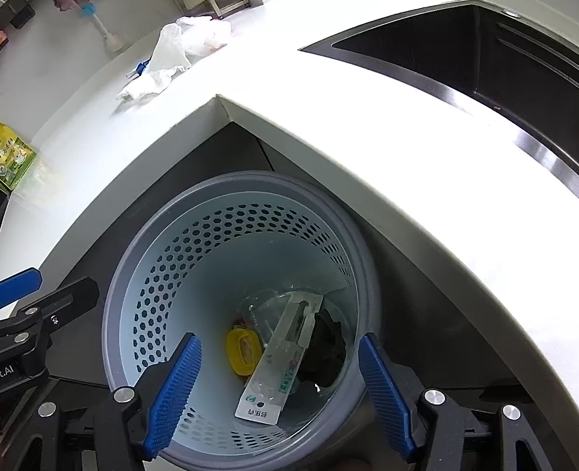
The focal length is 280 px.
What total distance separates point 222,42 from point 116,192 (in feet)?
0.823

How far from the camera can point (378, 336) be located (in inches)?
6.46

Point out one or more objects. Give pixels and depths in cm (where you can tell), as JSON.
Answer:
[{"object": "yellow ring lid", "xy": [243, 348]}, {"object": "long silver wrapper", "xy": [278, 365], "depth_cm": 34.6}, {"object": "grey perforated trash bin", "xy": [116, 291], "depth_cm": 25.5}, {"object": "yellow-green packet", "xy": [8, 156]}, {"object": "crumpled white plastic bag", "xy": [171, 54], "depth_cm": 30.5}, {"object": "dark sink", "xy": [485, 51]}]

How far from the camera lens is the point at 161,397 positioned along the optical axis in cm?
7.0

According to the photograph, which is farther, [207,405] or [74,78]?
[74,78]

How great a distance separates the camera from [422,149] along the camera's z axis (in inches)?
5.50

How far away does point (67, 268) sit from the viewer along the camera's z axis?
240 millimetres

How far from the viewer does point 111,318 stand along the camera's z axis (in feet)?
0.793

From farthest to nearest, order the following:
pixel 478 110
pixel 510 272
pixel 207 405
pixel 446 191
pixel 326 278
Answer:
pixel 326 278
pixel 207 405
pixel 478 110
pixel 446 191
pixel 510 272

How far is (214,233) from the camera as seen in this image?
1.065 ft

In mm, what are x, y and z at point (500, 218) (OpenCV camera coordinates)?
(100, -12, 108)

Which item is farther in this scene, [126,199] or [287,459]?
[126,199]

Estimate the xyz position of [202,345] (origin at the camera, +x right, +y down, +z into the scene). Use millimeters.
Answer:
(-123, 153, 367)

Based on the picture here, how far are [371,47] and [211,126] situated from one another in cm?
19.9

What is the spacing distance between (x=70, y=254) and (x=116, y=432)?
10.42 inches

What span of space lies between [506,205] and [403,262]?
0.285 feet

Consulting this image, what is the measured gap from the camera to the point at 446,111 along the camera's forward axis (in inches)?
5.93

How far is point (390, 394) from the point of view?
75 millimetres
